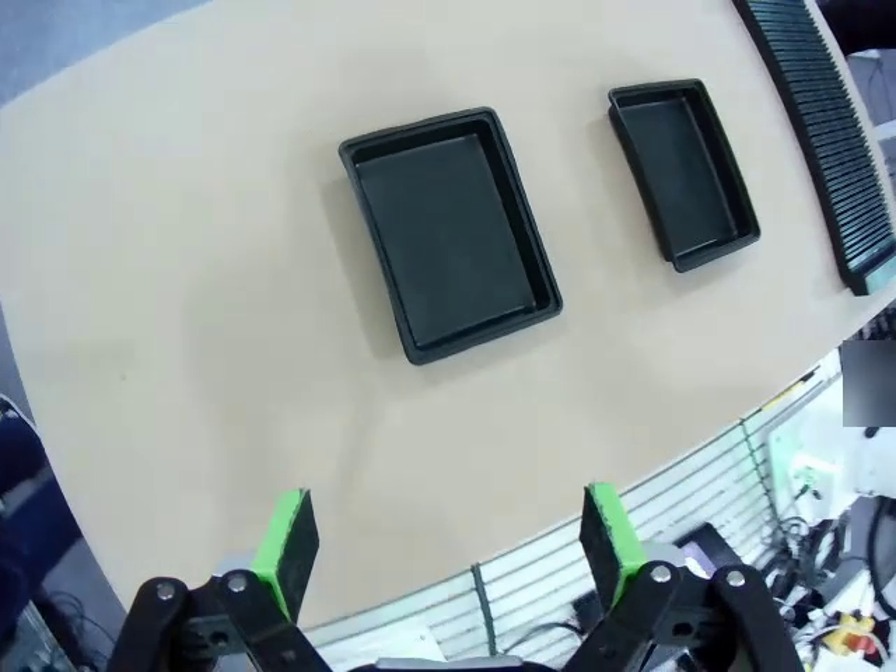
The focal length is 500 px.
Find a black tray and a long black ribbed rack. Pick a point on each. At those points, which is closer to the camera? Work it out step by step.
Black tray: at (440, 195), depth ≈ 42.2 cm
Long black ribbed rack: at (791, 45), depth ≈ 49.8 cm
Depths: 42.2 < 49.8
Closer to the camera: black tray
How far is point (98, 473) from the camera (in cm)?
36.3
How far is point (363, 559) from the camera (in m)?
0.419
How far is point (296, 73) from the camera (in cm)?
39.1
